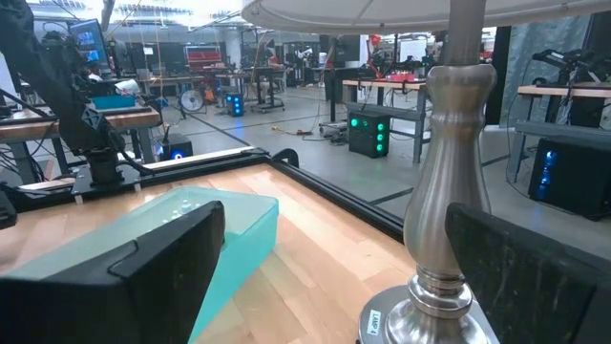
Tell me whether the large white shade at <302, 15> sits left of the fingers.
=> Yes
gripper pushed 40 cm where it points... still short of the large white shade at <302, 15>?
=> No
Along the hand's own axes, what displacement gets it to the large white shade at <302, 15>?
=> Left: 1.4 cm / up: 8.6 cm / forward: 17.0 cm
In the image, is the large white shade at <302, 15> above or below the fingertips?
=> Above
